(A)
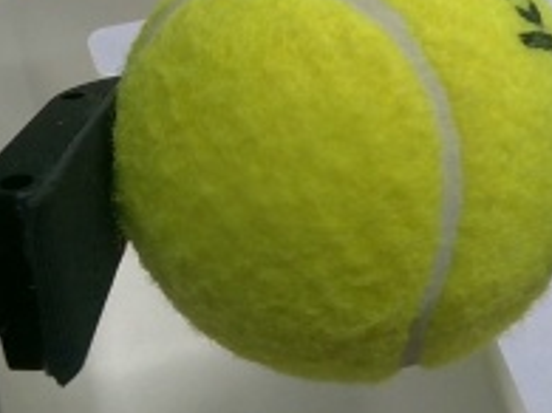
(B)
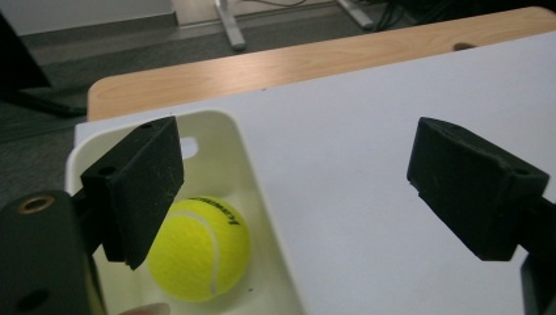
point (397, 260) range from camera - 23.1 centimeters
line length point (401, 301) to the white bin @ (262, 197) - 14.6 centimeters
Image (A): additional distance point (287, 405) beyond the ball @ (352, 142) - 12.7 centimeters
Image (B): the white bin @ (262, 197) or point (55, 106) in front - The white bin @ (262, 197)
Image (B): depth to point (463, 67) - 39.3 centimeters
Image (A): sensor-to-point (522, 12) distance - 7.7 centimeters
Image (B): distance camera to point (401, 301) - 21.3 centimeters
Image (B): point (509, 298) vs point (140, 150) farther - Point (509, 298)
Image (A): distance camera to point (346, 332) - 8.0 centimeters
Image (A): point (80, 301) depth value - 8.7 centimeters
